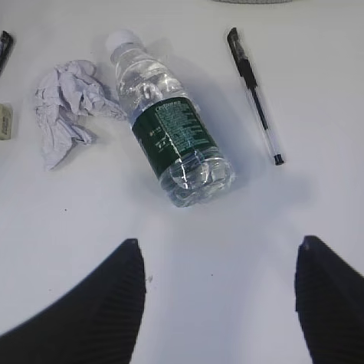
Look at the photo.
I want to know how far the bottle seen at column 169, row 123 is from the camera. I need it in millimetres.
approximately 314 millimetres
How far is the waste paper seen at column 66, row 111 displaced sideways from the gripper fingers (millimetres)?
left by 141 millimetres
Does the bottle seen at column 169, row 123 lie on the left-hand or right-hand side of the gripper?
left
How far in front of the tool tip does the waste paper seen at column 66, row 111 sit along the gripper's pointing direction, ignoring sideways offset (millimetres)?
approximately 262 millimetres
